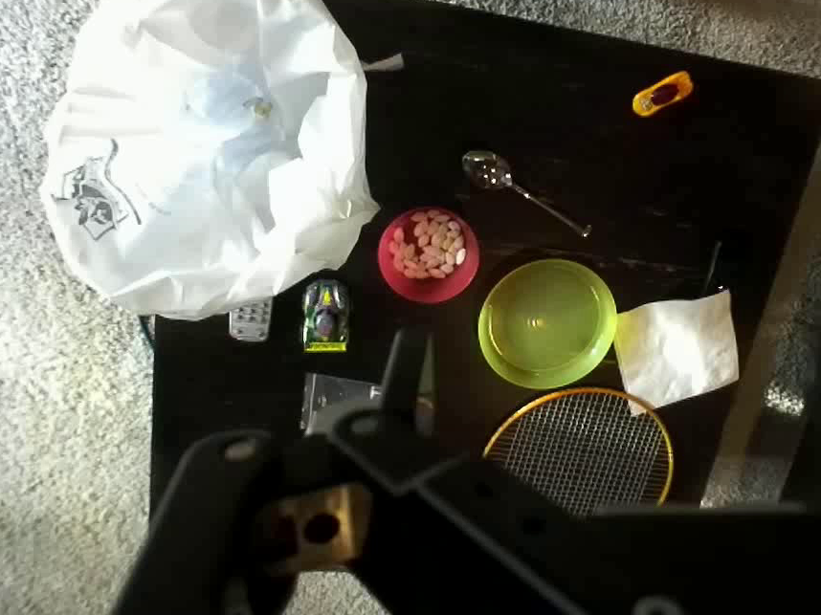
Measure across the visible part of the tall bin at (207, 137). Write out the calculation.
True size ≈ 25.6 cm
Opposite edges: (47, 149), (364, 119)
Apparent size = sqrt((364 - 47)^2 + (149 - 119)^2) = 318 px
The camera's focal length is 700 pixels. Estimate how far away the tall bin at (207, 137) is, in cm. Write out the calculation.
Distance from the camera = focal length * true size / apparent size = 700 * 25.6 / 318 = 56.4 cm
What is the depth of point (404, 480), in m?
0.098
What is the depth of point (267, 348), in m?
0.901
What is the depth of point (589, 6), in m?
1.204
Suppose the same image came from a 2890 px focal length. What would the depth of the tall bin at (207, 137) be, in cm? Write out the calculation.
Distance from the camera = focal length * true size / apparent size = 2890 * 25.6 / 318 = 232.7 cm
